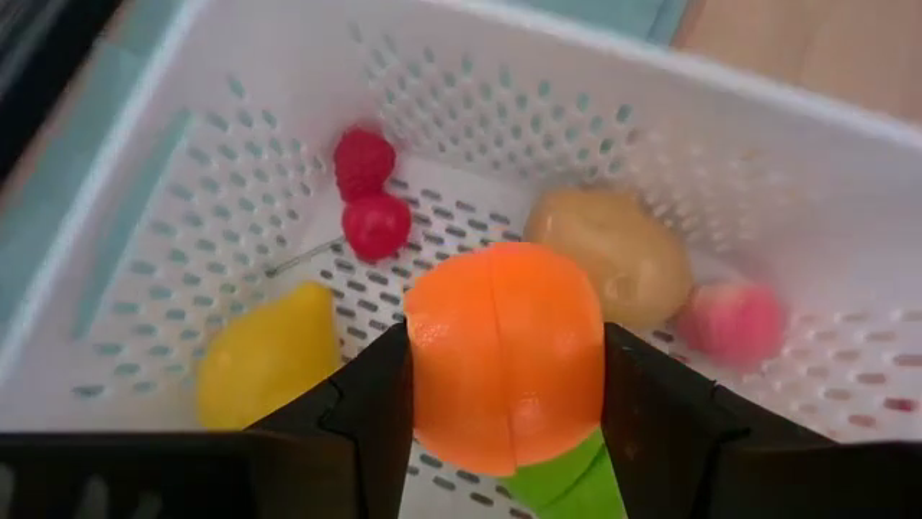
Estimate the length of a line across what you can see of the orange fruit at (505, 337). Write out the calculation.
Physical span ≈ 4.5 cm
Opposite edges: (498, 244), (516, 467)
Apparent span = √((516 - 498)² + (467 - 244)²) = 224 px
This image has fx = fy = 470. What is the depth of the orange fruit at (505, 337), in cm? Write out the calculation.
Depth = focal length × physical span / apparent span = 470 × 4.5 / 224 = 9.4 cm
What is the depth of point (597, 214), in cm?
14.6
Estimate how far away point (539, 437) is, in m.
0.087
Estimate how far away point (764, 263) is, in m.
0.161
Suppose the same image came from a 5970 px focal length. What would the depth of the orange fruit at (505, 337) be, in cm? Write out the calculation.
Depth = focal length × physical span / apparent span = 5970 × 4.5 / 224 = 119.9 cm
